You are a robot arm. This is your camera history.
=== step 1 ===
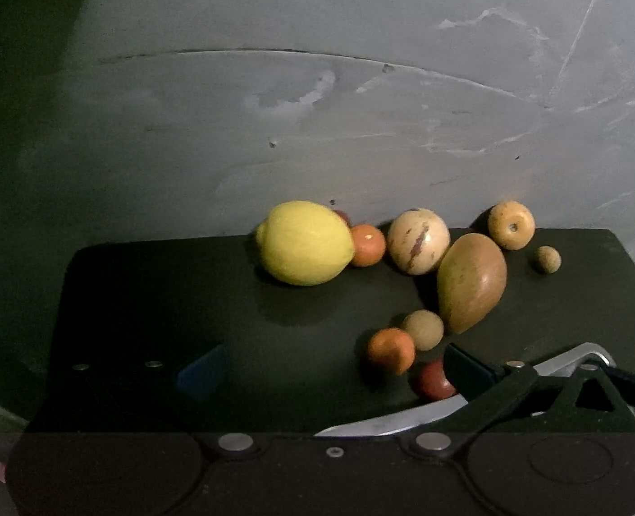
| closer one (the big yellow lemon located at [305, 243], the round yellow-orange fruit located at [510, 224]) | The big yellow lemon |
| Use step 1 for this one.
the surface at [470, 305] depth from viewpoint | 8.7 inches |
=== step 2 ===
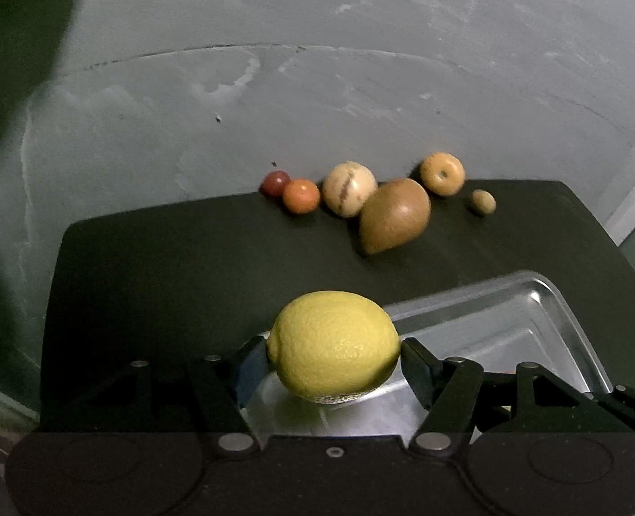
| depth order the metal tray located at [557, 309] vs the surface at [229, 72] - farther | The metal tray located at [557, 309] |
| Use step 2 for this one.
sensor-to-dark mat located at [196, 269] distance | 10.4 inches |
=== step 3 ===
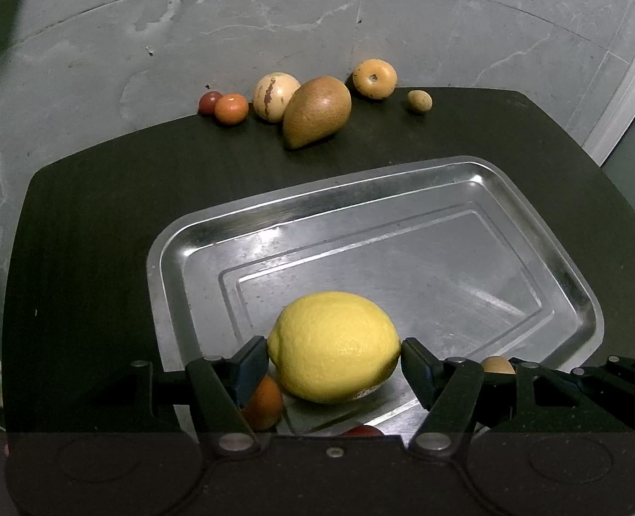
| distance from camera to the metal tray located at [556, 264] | 9.5 inches |
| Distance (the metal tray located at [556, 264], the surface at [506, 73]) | 14.3 inches |
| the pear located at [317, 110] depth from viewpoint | 10.6 inches |
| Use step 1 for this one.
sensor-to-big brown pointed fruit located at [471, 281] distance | 8.7 inches |
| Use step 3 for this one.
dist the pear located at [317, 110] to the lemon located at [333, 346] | 8.1 inches |
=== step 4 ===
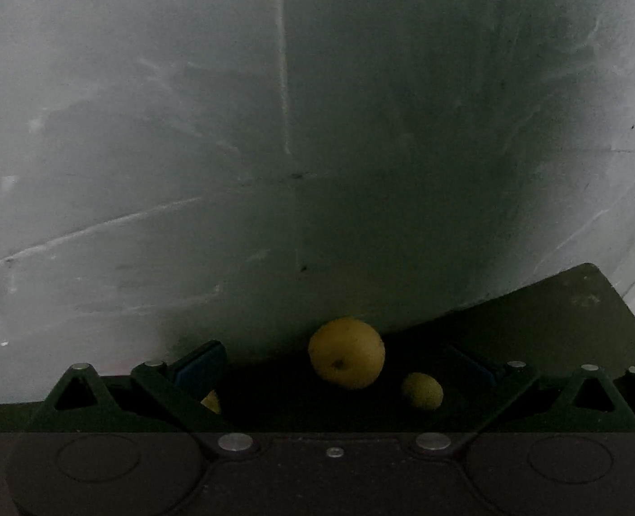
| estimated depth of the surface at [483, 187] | 6.6 inches |
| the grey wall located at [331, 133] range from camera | 4.9 inches |
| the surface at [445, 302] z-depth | 9.4 inches |
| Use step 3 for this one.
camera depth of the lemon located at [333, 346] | 5.5 inches |
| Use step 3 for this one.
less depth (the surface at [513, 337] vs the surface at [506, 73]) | The surface at [513, 337] |
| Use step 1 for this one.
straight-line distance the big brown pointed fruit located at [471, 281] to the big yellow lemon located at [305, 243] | 4.6 inches |
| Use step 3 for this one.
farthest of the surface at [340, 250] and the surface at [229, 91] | The surface at [229, 91] |
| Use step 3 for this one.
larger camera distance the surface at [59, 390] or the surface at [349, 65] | The surface at [349, 65] |
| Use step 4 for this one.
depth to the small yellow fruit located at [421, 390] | 7.5 inches |
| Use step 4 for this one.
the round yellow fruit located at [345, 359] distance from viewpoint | 7.6 inches |
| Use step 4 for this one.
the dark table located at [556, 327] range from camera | 9.3 inches |
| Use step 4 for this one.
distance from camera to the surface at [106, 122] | 3.8 inches |
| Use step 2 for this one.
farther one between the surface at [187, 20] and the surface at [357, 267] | The surface at [357, 267] |
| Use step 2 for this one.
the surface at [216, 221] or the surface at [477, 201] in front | The surface at [216, 221] |
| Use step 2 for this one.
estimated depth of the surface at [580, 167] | 18.5 inches |
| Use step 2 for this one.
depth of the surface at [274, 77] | 9.6 inches |
